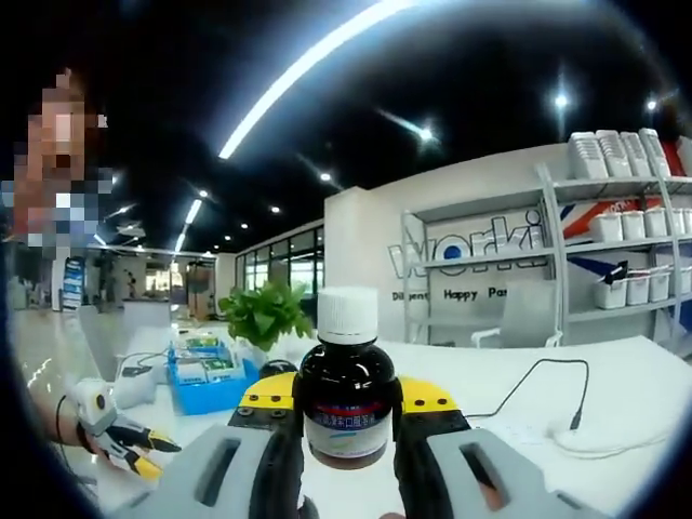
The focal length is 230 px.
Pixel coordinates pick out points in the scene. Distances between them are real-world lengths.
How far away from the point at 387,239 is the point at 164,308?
14.610 ft

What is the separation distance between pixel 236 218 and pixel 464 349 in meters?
5.195

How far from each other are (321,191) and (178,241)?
5.258 meters

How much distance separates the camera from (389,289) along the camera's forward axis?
10.011 feet

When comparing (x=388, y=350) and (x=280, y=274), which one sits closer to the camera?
(x=388, y=350)

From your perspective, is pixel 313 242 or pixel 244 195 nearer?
pixel 244 195

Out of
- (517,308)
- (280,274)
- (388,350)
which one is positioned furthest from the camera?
(280,274)

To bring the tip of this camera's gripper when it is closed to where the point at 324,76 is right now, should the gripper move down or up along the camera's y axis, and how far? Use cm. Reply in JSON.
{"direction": "up", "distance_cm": 175.2}

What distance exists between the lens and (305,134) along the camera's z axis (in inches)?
92.13

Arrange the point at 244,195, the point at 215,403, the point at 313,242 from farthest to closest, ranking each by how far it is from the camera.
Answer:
the point at 313,242, the point at 244,195, the point at 215,403

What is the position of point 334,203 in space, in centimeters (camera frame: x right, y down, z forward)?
(-33.6, -102.6, 364.0)

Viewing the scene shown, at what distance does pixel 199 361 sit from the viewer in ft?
1.433

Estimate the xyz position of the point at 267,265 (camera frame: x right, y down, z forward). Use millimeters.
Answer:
(-2447, -34, 6087)

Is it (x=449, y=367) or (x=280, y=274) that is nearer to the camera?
(x=449, y=367)

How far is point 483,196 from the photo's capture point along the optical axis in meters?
1.833

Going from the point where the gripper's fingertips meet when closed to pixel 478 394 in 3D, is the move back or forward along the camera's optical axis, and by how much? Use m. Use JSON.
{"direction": "forward", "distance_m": 0.309}

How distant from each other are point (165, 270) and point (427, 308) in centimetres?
648.2

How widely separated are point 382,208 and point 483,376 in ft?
9.653

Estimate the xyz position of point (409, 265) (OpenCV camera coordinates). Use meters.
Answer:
(0.550, -0.012, 2.295)

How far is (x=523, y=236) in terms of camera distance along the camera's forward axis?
1.936 metres

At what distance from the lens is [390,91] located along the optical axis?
66.54 inches

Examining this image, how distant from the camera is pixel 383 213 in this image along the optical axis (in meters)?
3.213

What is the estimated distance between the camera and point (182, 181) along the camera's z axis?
9.196ft

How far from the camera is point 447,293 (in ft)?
8.252

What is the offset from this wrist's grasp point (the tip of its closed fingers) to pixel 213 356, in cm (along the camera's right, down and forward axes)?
(-45.8, 22.8, 45.6)

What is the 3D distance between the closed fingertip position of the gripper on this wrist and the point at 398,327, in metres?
2.933

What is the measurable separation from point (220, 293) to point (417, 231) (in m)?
5.770
